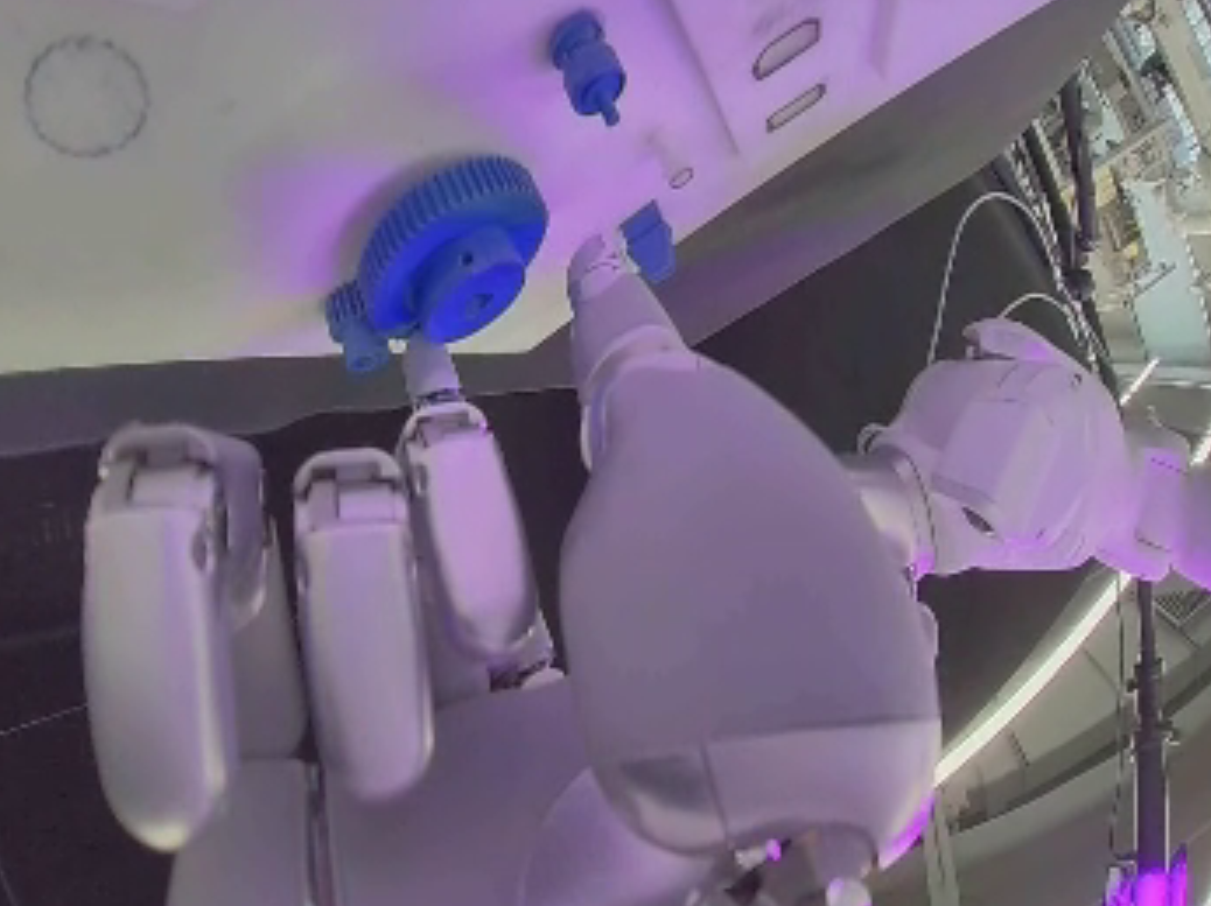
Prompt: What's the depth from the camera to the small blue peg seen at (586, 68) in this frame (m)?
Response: 0.096 metres.

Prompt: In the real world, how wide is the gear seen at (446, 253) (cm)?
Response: Something like 4.2 centimetres.

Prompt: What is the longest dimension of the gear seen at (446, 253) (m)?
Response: About 0.058 metres, I think.

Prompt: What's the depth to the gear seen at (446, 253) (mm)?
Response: Approximately 127 millimetres.

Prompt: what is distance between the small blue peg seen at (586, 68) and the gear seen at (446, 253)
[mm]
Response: The distance is about 56 millimetres.

